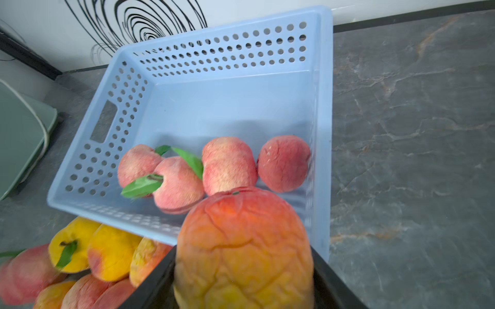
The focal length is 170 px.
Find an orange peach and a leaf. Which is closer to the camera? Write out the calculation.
Orange peach: at (245, 259), depth ~ 6.1 cm
Leaf: at (145, 185), depth ~ 20.1 cm
Depths: 6.1 < 20.1
Closer to the camera: orange peach
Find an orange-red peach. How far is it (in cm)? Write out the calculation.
Position in the image: (229, 172)
Endpoints: (203, 169), (253, 157)
Size in pixels = sqrt((253 - 203)**2 + (169 - 157)**2) = 51 px
Physical size ~ 5.5 cm
Depth = focal length * physical size / size in pixels = 170 * 5.5 / 51 = 18.3 cm
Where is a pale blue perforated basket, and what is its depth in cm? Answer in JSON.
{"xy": [239, 79], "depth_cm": 29.8}
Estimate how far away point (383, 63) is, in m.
0.235
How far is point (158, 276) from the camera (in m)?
0.069
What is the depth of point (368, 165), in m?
0.202
